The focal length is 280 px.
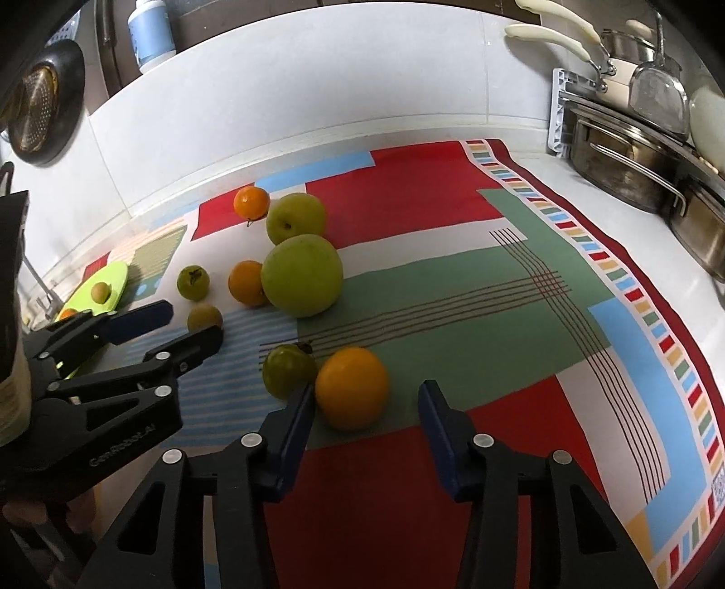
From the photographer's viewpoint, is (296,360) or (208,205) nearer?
(296,360)

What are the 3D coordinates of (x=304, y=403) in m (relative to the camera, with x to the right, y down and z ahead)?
(-0.024, 0.036, 0.102)

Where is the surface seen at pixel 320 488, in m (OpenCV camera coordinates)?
(-0.021, 0.080, 0.107)

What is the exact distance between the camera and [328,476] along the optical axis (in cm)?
11.1

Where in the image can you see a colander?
(45, 113)

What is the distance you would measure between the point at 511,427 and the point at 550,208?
23.7 centimetres

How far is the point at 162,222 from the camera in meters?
0.32

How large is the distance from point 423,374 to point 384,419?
1.23 inches

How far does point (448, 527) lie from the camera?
0.09 metres

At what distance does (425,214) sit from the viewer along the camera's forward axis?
9.45 inches

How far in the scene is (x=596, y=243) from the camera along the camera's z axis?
0.19m

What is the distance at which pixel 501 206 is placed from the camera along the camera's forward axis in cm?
23.9

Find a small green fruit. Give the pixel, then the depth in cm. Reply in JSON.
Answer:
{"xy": [288, 369], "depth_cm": 12.5}

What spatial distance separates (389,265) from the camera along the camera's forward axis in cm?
19.9

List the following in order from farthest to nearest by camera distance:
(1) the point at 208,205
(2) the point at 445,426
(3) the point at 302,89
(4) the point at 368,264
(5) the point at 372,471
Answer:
(1) the point at 208,205
(3) the point at 302,89
(4) the point at 368,264
(5) the point at 372,471
(2) the point at 445,426

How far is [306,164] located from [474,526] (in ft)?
1.30

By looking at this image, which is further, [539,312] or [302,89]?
[302,89]

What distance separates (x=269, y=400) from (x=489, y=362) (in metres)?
0.12

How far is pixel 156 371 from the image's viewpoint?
0.10 meters
